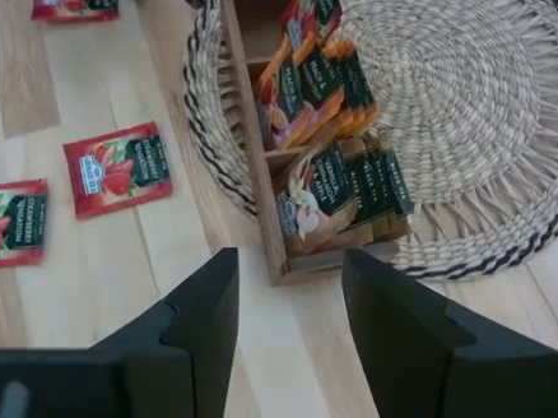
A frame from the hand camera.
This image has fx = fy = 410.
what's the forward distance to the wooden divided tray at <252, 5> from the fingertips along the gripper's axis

289 mm

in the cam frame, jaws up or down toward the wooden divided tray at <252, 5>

up

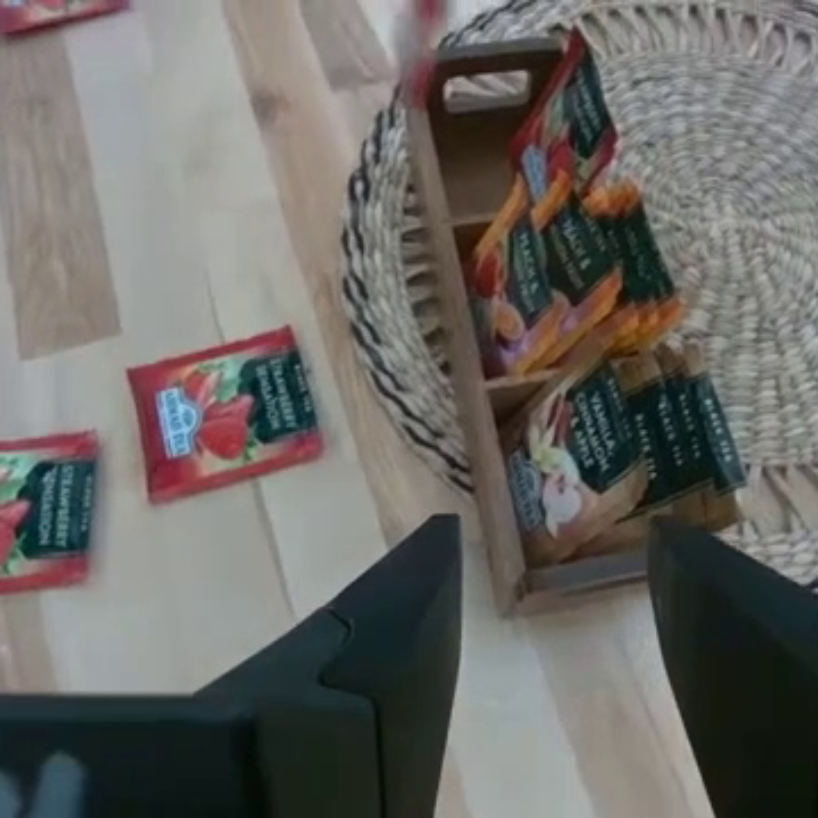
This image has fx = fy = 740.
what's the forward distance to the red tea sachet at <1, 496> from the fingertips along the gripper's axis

179 mm

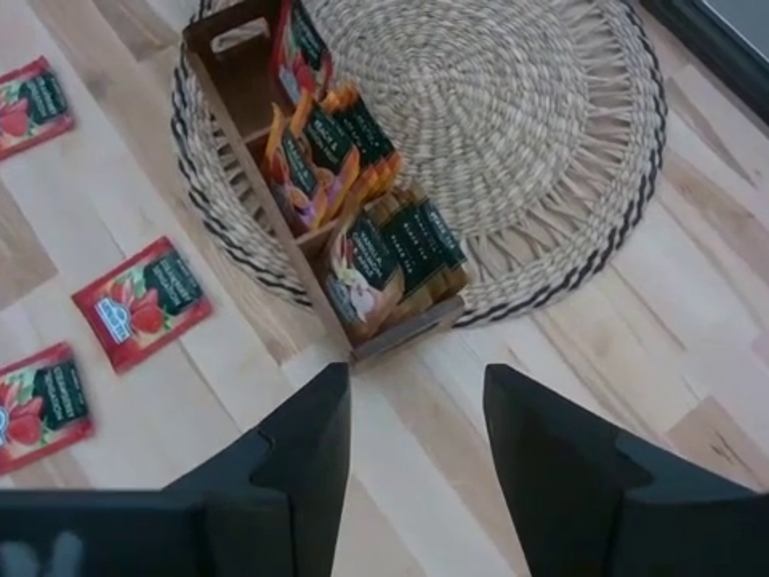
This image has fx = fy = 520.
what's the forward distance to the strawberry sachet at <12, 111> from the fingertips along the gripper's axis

314 mm

